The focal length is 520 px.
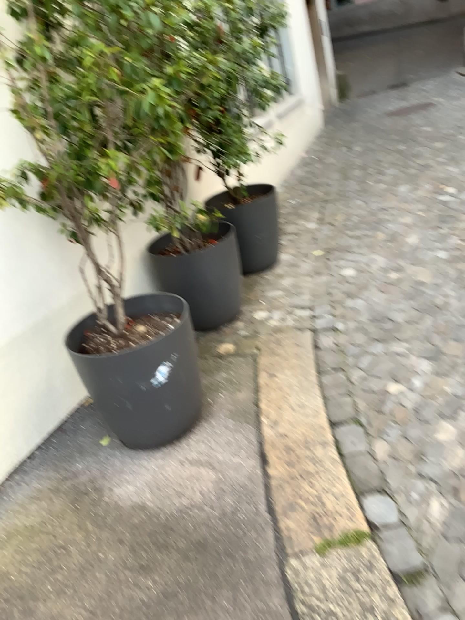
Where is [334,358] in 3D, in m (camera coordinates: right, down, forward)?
(0.51, 0.25, 2.60)

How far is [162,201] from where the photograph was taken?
2705 millimetres

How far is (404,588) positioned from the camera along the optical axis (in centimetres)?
151

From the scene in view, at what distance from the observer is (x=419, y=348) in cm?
248

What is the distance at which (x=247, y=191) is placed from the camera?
11.7 feet

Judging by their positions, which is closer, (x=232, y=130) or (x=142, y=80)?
(x=142, y=80)

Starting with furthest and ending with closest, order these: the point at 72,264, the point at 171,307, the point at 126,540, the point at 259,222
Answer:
the point at 259,222
the point at 72,264
the point at 171,307
the point at 126,540

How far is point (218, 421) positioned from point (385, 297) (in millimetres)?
1289

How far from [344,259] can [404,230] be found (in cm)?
56

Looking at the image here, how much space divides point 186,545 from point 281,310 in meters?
1.69

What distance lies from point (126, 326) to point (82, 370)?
29 centimetres

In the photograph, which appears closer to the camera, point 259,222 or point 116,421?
point 116,421

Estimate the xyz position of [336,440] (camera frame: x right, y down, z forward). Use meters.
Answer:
(0.42, 0.53, 2.08)

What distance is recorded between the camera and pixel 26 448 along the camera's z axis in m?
2.39

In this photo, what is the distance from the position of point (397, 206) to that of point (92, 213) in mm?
3026

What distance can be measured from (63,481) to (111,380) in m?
0.54

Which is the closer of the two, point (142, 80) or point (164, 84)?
point (142, 80)

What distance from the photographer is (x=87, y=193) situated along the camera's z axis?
83.7 inches

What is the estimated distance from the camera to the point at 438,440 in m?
1.94

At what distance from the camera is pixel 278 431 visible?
2.20 m

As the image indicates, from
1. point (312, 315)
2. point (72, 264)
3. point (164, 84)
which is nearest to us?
point (164, 84)

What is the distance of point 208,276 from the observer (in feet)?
9.68

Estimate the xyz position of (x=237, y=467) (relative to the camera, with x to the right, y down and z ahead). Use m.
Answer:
(0.02, 0.63, 2.06)
